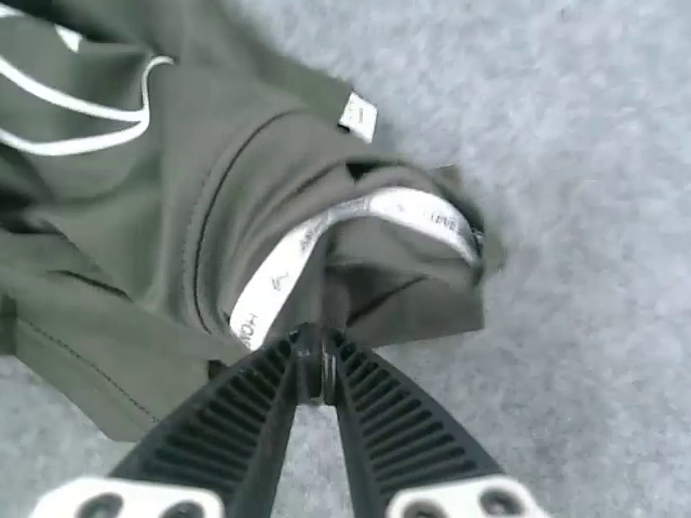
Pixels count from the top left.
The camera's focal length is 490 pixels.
[INFO] depth at the point at (388, 21): 18.5 cm
[INFO] the point at (650, 393) depth from viewpoint: 22.8 cm
[INFO] Euclidean the point at (650, 393)–the point at (614, 490): 4.9 cm
[INFO] the point at (221, 431) vs the point at (538, 73) closest: the point at (221, 431)
[INFO] lens-to-point at (614, 490) distance: 23.0 cm
[INFO] camera range to the point at (517, 59): 19.8 cm
[INFO] sensor-to-point at (490, 36) distance: 19.4 cm
